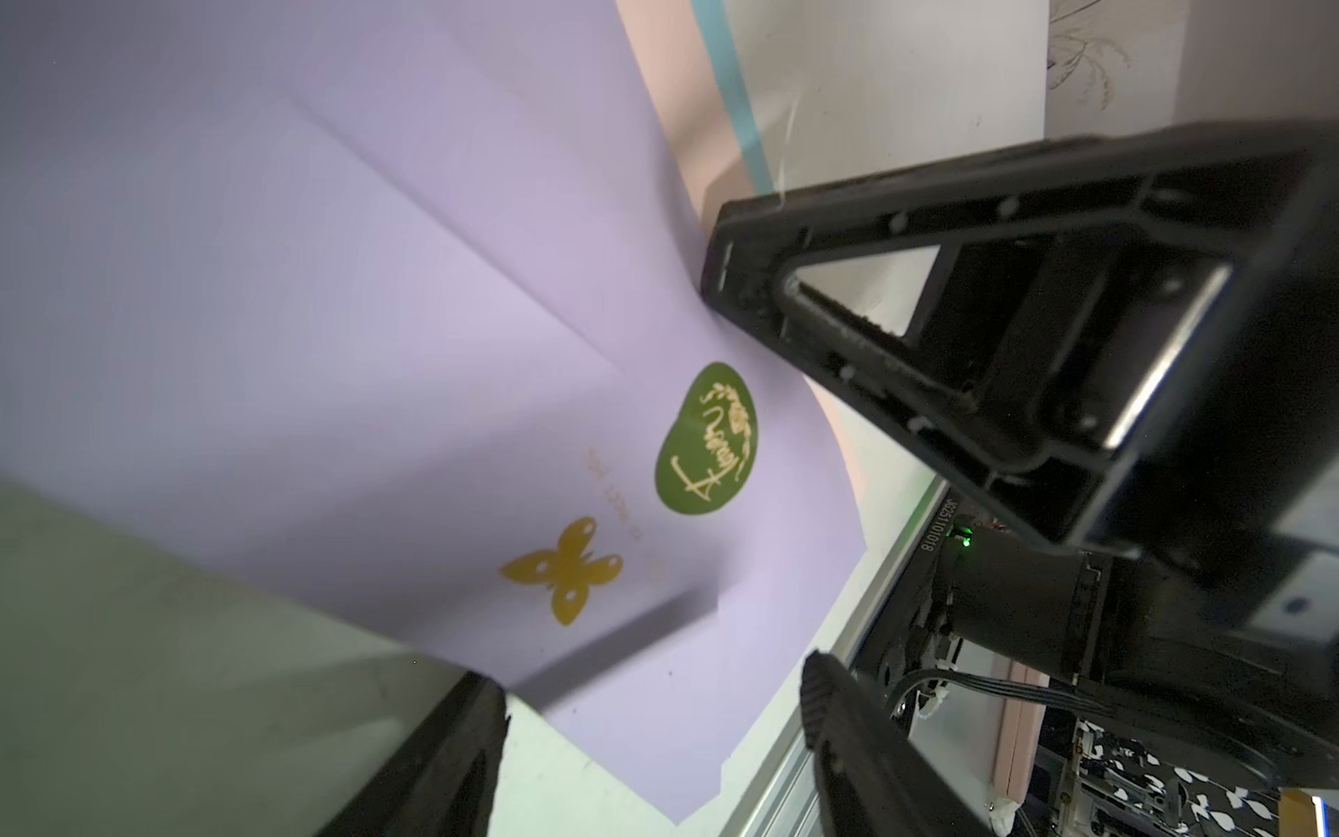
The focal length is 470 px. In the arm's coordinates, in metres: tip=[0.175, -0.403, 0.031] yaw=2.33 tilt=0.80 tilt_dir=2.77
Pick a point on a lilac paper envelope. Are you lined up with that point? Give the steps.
Lilac paper envelope: pixel (290, 290)
Going straight down, the gripper lands at: (600, 629)
Gap right in the picture: about -0.051 m
Gap up in the picture: about 0.070 m
Picture right, in the arm's axes = (cos(yaw), sin(yaw)) = (cos(2.33), sin(2.33)) = (-0.688, 0.725)
Picture up, in the arm's axes = (-sin(yaw), cos(yaw)) = (-0.725, -0.688)
Move = gap right * picture right + gap up * picture up = -0.051 * (-0.688, 0.725) + 0.070 * (-0.725, -0.688) = (-0.016, -0.085) m
Goal = tip + move = (0.175, -0.403) + (-0.016, -0.085) = (0.159, -0.488) m
Distance to move = sqrt((-0.016)^2 + (-0.085)^2) = 0.086 m
Lined up (within 0.02 m)? 0.086 >= 0.02, so no
